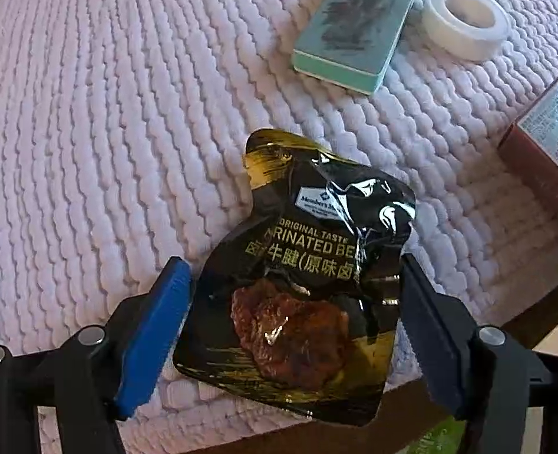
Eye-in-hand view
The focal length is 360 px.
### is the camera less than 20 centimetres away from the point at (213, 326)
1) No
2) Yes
2

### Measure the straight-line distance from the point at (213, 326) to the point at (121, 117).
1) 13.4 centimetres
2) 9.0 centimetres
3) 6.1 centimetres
2

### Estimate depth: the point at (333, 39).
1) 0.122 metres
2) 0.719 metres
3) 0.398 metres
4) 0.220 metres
1

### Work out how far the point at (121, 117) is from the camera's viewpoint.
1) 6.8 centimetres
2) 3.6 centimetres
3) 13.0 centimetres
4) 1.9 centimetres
3

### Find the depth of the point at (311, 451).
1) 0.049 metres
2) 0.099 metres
2

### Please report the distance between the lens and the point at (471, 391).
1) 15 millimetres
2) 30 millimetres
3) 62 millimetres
3

